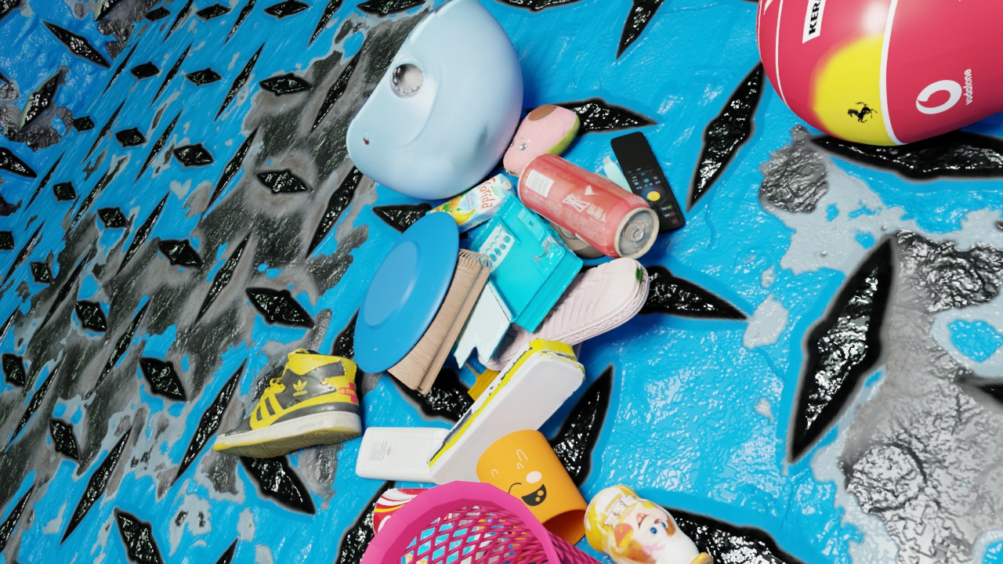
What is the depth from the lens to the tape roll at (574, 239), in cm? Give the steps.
Edges: (596, 174), (595, 258)
True size across the view ≈ 9.6 cm
Size in pixels = √((596 − 595)² + (258 − 174)²) = 84 px
Focal length ≈ 720 px
Depth = focal length × true size / size in pixels = 720 × 9.6 / 84 = 82.3 cm
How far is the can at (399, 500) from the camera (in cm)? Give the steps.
Edges: (374, 532), (427, 488)
True size across the view ≈ 7.2 cm
Size in pixels = √((427 − 374)² + (532 − 488)²) = 69 px
Depth = focal length × true size / size in pixels = 720 × 7.2 / 69 = 75.1 cm
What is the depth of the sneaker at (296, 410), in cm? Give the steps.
Edges: (212, 446), (360, 412)
True size across the view ≈ 19.8 cm
Size in pixels = √((360 − 212)² + (446 − 412)²) = 152 px
Depth = focal length × true size / size in pixels = 720 × 19.8 / 152 = 93.8 cm
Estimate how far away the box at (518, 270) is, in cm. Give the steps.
Edges: (554, 230), (453, 356)
True size across the view ≈ 18.3 cm
Size in pixels = √((554 − 453)² + (356 − 230)²) = 161 px
Depth = focal length × true size / size in pixels = 720 × 18.3 / 161 = 81.8 cm
